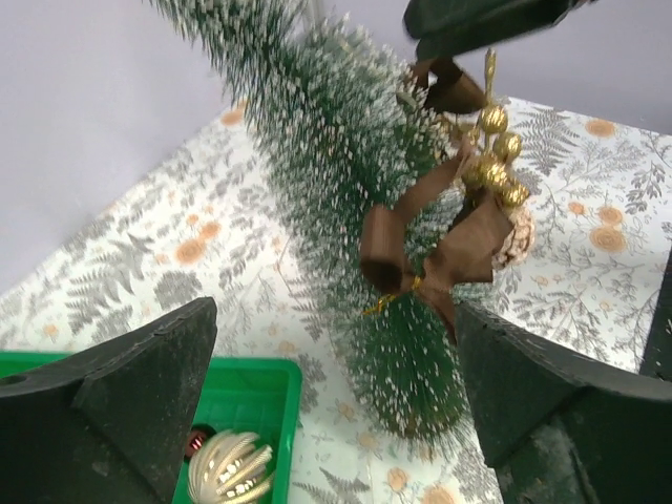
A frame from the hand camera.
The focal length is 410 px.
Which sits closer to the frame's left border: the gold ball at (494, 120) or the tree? the tree
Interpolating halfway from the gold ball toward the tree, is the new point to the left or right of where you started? left
